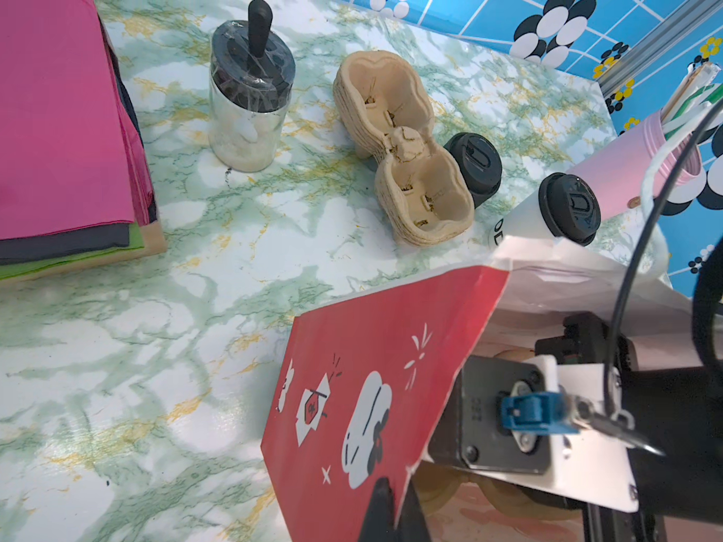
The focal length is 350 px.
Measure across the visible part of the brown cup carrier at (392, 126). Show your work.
True size ≈ 21.5 cm
Edges: (360, 51), (442, 241)
Apparent size = √((442 - 360)² + (241 - 51)²) = 207 px
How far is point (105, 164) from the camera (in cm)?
26.4
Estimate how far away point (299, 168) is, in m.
0.394
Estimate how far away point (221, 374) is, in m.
0.308
